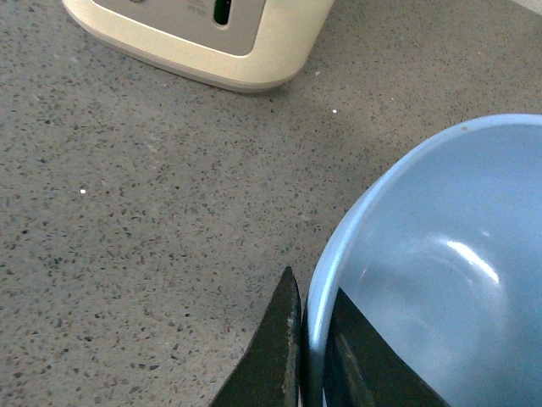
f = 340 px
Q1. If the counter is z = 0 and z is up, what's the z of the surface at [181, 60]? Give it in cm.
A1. About 2.8 centimeters.

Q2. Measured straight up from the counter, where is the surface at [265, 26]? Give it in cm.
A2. About 6.8 centimeters.

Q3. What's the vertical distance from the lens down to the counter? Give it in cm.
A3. About 18.0 centimeters.

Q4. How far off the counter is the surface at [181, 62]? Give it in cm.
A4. About 2.7 centimeters.

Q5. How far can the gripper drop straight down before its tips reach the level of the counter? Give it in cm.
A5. About 8.3 centimeters.

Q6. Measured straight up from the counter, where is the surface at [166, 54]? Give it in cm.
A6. About 2.9 centimeters.

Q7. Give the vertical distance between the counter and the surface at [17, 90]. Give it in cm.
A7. About 0.0 centimeters.

